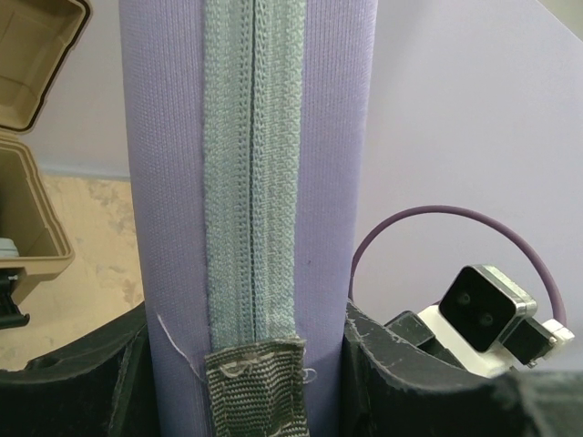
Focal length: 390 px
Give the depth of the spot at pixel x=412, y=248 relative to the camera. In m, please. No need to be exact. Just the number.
0.86
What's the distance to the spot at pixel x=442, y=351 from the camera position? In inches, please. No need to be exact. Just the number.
9
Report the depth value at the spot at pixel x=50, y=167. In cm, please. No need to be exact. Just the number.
83
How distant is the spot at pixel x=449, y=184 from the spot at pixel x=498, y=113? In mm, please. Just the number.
169
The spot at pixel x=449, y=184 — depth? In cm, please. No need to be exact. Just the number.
85
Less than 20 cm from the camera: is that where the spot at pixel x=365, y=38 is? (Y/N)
Y
